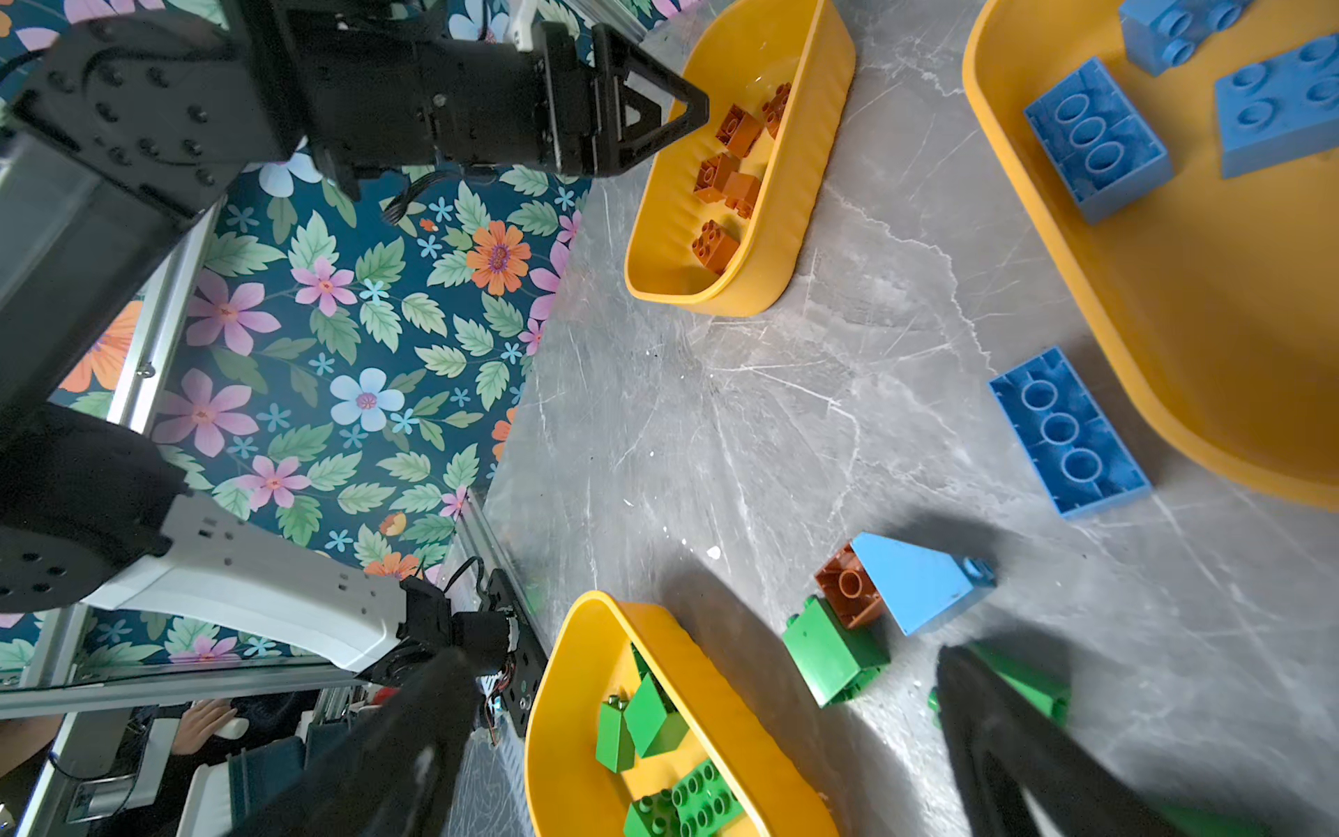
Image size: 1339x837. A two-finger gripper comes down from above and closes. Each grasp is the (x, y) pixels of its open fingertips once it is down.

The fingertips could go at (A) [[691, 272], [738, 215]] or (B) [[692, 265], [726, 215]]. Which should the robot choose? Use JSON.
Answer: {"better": "B", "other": "blocked"}

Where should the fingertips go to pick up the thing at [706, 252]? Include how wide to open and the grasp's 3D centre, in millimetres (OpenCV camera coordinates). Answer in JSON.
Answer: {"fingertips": [[699, 271], [725, 220]], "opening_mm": 46, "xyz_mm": [13, -132, 420]}

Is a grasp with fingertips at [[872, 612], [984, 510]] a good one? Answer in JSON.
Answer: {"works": true}

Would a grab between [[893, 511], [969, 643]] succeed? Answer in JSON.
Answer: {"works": true}

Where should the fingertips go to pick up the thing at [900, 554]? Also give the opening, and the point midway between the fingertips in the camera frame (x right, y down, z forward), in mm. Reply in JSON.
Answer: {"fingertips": [[929, 520], [935, 657]], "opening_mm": 61, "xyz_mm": [117, 86, 236]}

